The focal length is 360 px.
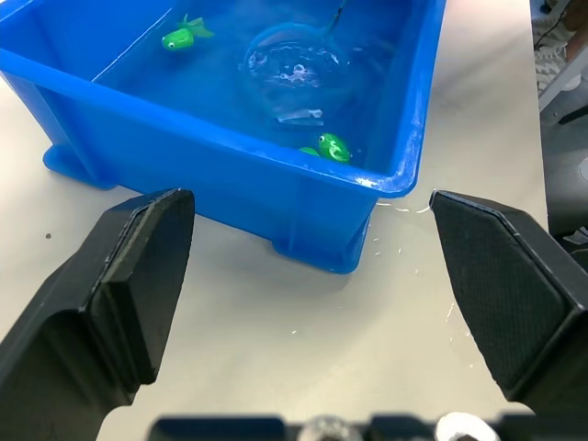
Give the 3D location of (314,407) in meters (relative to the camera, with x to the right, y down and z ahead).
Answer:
(0.010, 0.089, 0.171)

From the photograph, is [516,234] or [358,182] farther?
[358,182]

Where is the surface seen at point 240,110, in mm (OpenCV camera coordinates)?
(-35, -71, 233)

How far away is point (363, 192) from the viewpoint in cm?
13.8

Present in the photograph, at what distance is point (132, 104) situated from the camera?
142mm

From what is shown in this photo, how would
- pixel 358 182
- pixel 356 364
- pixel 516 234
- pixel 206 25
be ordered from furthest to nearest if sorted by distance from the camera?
pixel 206 25 → pixel 356 364 → pixel 358 182 → pixel 516 234

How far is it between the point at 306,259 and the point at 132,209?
0.444 ft

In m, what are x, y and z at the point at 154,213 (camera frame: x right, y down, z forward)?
(-0.028, -0.001, 0.072)

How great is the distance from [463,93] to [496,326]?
0.952 feet

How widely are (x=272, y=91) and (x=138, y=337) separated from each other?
203 mm

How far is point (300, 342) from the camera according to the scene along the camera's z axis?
0.186 m

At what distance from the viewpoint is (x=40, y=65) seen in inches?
5.80

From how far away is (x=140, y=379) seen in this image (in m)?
0.069

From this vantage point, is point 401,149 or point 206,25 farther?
point 206,25

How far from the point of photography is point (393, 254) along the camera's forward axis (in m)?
0.215

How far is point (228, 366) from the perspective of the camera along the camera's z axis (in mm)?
176

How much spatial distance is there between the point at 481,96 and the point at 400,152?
0.708 ft

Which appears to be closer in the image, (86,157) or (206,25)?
(86,157)

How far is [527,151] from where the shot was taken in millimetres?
280

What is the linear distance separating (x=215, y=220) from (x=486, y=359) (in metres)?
0.165

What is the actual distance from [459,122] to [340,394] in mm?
226

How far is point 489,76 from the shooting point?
0.326 m

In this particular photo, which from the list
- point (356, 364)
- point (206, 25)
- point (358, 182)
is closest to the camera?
point (358, 182)
